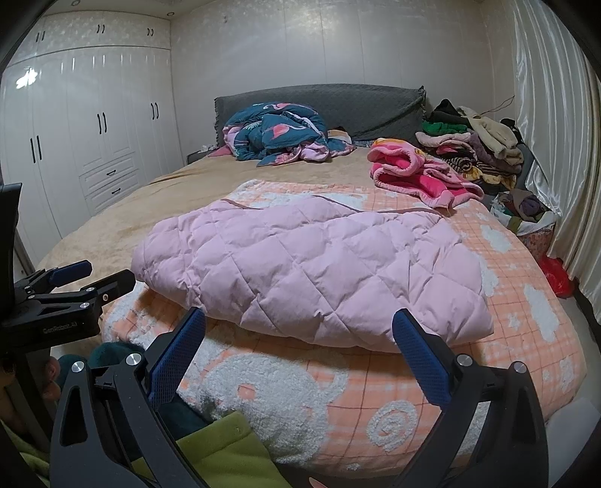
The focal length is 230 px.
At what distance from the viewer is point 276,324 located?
266mm

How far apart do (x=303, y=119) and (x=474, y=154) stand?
1.342 meters

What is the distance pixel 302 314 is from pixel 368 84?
2412 millimetres

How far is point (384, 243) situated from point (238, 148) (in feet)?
5.166

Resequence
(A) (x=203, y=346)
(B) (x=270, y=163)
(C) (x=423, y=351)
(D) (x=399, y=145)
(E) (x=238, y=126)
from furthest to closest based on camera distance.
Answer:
(E) (x=238, y=126)
(B) (x=270, y=163)
(D) (x=399, y=145)
(A) (x=203, y=346)
(C) (x=423, y=351)

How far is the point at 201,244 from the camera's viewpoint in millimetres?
359

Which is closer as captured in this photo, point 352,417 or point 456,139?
point 352,417

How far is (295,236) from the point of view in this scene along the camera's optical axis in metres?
0.338

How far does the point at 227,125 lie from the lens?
1.773 m

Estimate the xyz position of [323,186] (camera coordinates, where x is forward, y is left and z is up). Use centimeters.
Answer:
(85.8, -8.6, 21.9)

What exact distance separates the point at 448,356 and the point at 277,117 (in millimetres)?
1608

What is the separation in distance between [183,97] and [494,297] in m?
3.354

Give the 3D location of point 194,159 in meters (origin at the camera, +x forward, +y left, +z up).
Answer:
(2.312, 1.198, 0.966)

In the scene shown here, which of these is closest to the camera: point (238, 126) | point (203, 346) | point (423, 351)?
point (423, 351)

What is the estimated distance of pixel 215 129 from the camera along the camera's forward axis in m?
2.428

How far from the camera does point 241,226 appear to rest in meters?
0.367

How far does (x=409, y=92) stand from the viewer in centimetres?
167.8

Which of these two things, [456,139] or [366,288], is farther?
[456,139]

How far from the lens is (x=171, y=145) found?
8.096 ft

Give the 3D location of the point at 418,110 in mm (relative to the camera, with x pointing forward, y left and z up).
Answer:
(1695, -1100, 1253)

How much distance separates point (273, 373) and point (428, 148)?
199.9 centimetres

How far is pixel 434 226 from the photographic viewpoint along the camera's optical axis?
14.71 inches

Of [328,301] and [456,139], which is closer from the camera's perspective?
[328,301]
